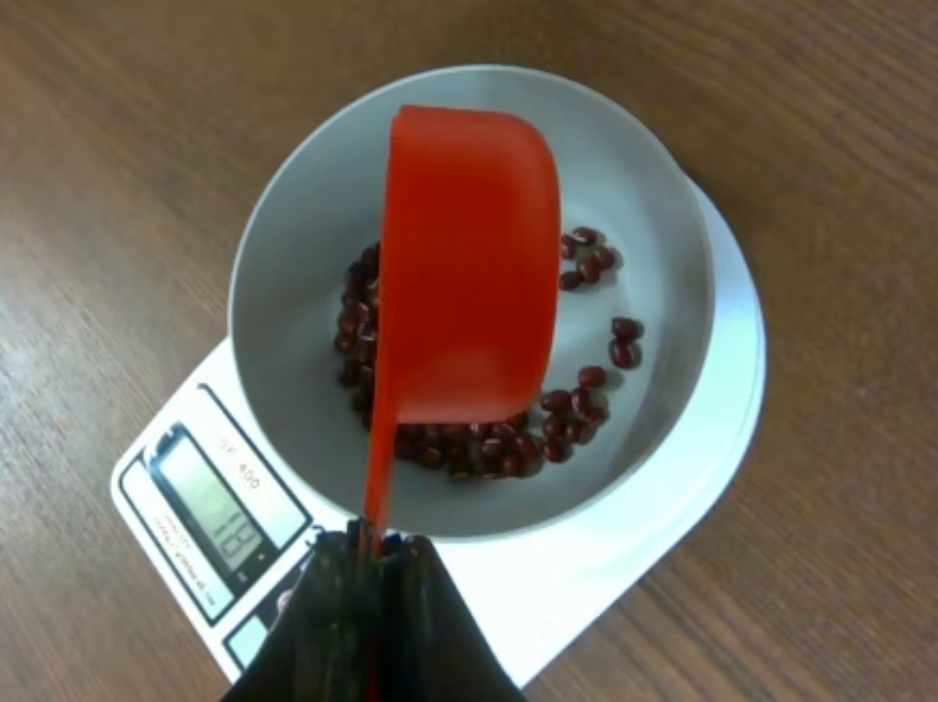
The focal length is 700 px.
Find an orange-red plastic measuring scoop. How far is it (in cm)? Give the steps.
Location: (472, 189)
Edge pixels: (379, 317), (552, 328)
Apparent span = √((552 - 379)² + (328 - 317)²) = 173 px
Physical span ≈ 2.7 cm
Distance from the camera = focal length · physical span / apparent span = 700 · 2.7 / 173 = 10.9 cm
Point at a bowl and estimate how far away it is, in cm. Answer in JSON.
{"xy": [624, 187], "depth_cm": 18.3}
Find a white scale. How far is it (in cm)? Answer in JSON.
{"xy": [225, 516], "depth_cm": 24.7}
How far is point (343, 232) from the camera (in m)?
0.216
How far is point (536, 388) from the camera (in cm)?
11.1
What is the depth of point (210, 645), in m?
0.242
